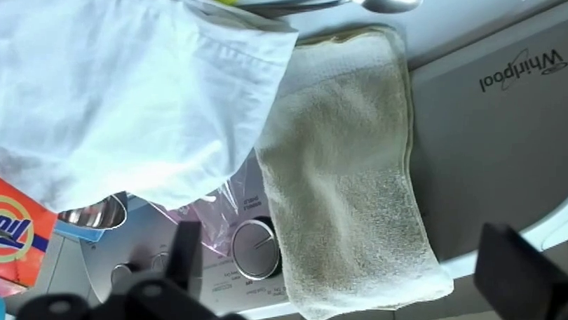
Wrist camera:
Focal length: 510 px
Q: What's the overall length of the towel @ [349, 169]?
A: Roughly 26.9 centimeters.
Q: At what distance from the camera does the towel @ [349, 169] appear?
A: Roughly 49.0 centimeters.
